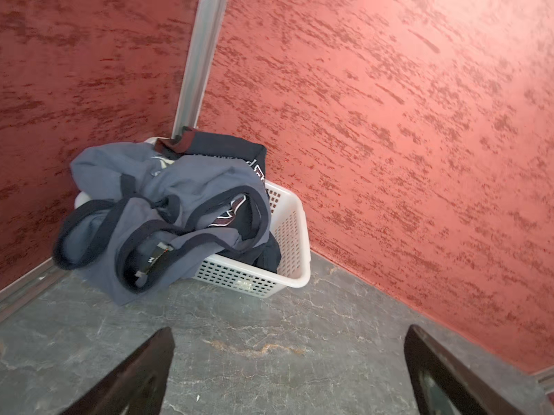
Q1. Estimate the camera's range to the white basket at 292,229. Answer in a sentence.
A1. Its depth is about 51.1 centimeters.

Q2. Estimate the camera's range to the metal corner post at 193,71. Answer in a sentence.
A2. Its depth is about 47.7 centimeters.

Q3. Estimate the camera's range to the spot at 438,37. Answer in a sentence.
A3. Its depth is about 38.0 centimeters.

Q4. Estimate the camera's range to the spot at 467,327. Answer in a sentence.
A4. Its depth is about 64.4 centimeters.

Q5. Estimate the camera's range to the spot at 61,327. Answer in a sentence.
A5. Its depth is about 30.2 centimeters.

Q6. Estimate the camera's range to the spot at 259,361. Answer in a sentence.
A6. Its depth is about 36.8 centimeters.

